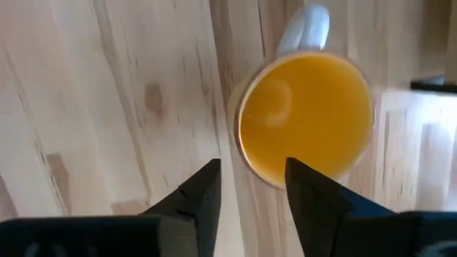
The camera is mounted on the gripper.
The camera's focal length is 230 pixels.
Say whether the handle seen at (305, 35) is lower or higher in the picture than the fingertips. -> higher
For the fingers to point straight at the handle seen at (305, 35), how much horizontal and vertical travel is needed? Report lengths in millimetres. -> 34 right, 60 up
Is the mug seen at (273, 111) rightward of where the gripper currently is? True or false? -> true
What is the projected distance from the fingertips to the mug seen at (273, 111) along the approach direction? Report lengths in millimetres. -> 112
